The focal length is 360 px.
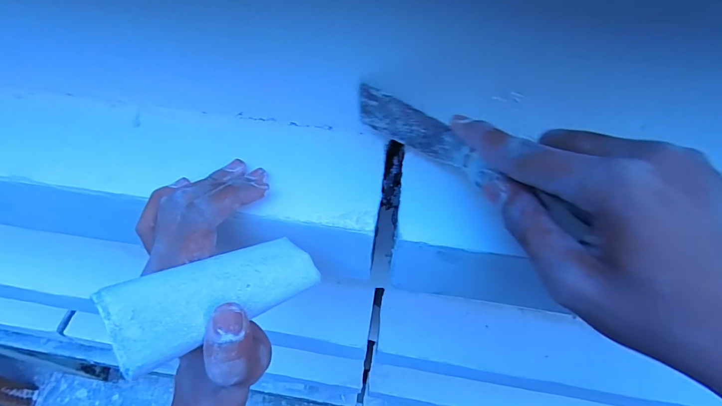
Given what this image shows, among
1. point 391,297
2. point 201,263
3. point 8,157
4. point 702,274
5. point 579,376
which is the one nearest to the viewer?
point 702,274

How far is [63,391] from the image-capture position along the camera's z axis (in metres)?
1.402

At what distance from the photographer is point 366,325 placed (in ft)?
1.546

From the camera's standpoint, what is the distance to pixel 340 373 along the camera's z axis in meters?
0.691

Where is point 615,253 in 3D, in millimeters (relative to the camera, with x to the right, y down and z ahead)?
(103, 21, 148)

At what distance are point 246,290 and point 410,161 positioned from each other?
0.138m

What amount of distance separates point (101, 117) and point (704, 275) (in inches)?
14.37

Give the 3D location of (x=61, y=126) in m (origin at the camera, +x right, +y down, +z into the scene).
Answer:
(-0.224, -0.057, 0.272)

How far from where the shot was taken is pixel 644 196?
0.139 metres

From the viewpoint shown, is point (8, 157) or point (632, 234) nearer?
point (632, 234)

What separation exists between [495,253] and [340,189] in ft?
0.347

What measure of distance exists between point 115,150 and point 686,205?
0.325 meters

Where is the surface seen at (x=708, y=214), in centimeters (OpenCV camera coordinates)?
(13.3, 0.4, 13.9)

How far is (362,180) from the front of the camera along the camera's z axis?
25.1 centimetres

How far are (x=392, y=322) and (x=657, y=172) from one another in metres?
0.386

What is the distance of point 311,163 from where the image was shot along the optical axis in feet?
0.847

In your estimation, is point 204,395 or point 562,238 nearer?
point 562,238

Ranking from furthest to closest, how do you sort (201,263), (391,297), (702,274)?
(391,297) → (201,263) → (702,274)

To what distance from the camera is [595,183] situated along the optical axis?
15.1 cm

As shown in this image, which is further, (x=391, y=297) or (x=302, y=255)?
(x=391, y=297)

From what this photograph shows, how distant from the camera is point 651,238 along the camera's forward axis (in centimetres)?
13.7

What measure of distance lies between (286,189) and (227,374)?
0.117m

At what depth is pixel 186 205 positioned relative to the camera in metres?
0.196
